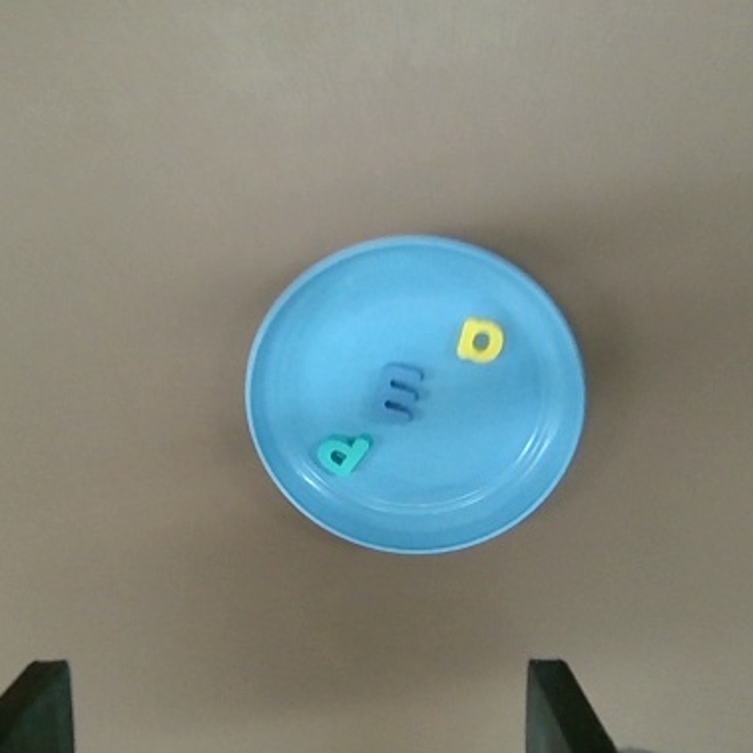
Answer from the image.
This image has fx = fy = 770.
The TCP, moving up or down in the tool frame to center on the blue plate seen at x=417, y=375, needs to go 42 mm up.
The lateral correction needed for the blue plate is to the right.
In camera coordinates, the blue plate has a depth of 458 mm.
